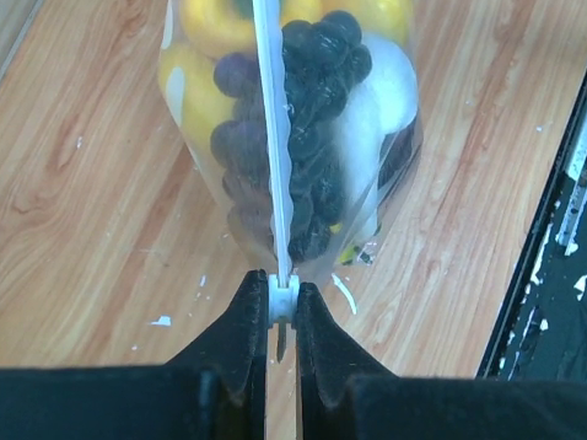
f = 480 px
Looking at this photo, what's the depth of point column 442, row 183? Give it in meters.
~0.374 m.

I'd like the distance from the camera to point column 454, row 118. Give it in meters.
~0.385 m.

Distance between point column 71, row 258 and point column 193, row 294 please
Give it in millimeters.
~99 mm.

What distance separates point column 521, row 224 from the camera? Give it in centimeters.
~36.8 cm.

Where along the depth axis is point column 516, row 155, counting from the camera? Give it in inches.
~14.9 in.

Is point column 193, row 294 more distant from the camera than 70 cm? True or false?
False.

